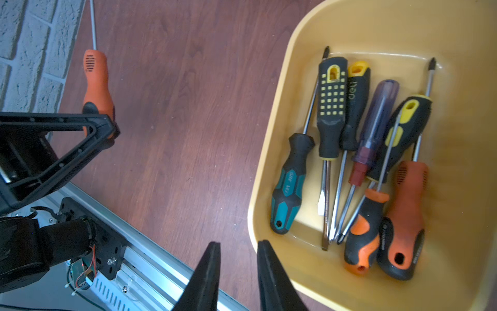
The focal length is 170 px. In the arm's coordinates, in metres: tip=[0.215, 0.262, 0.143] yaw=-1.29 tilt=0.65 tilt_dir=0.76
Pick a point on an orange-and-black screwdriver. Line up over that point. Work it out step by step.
Orange-and-black screwdriver: pixel (97, 101)
Going straight down, the gripper lands at: (272, 212)
Offset right in the picture ≈ -0.159 m
Offset up in the picture ≈ 0.105 m
Picture right, in the arm's axes = (cos(yaw), sin(yaw)) = (cos(-1.29), sin(-1.29)) = (0.277, -0.961)
Picture up, in the arm's axes = (-sin(yaw), cos(yaw)) = (0.961, 0.277)
Move = offset right × picture right + offset up × picture up = -0.159 × (0.277, -0.961) + 0.105 × (0.961, 0.277) = (0.057, 0.182) m
Goal = tip + move = (0.215, 0.262) + (0.057, 0.182) = (0.272, 0.444) m
Length of the move = √(0.057² + 0.182²) = 0.191 m
Lined up already (within 0.02 m)? 0.191 ≥ 0.02, so no
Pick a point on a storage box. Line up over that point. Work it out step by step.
Storage box: pixel (392, 34)
Going straight down, the gripper lands at: (272, 212)
Offset right in the picture ≈ 0.119 m
Offset up in the picture ≈ 0.168 m
Picture right, in the arm's axes = (cos(yaw), sin(yaw)) = (cos(-1.29), sin(-1.29)) = (0.277, -0.961)
Picture up, in the arm's axes = (-sin(yaw), cos(yaw)) = (0.961, 0.277)
Move = offset right × picture right + offset up × picture up = 0.119 × (0.277, -0.961) + 0.168 × (0.961, 0.277) = (0.194, -0.068) m
Goal = tip + move = (0.215, 0.262) + (0.194, -0.068) = (0.409, 0.194) m
Length of the move = √(0.194² + (-0.068)²) = 0.206 m
Lined up already (within 0.02 m)? 0.206 ≥ 0.02, so no
